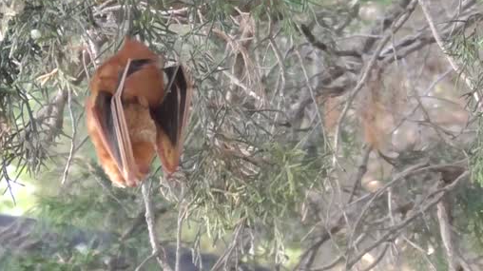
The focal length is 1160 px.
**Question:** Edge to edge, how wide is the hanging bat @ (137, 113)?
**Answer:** ~5.7 cm

